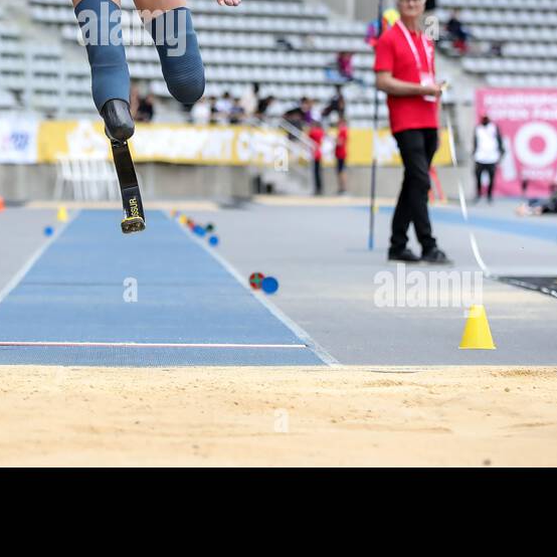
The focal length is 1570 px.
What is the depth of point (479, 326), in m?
6.641
